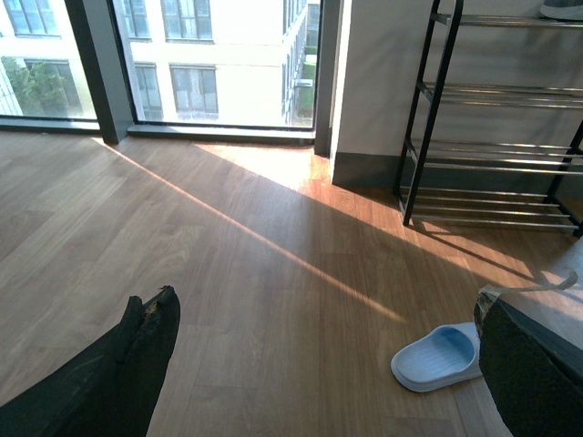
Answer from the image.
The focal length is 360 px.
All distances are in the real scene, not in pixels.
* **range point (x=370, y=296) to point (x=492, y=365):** 0.700 m.
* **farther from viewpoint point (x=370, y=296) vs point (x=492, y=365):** Point (x=370, y=296).
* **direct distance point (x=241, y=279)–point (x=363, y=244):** 0.322 m.
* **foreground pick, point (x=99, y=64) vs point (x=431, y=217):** Point (x=431, y=217).
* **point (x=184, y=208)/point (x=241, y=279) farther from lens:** Point (x=184, y=208).
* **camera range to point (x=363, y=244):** 0.922 m.
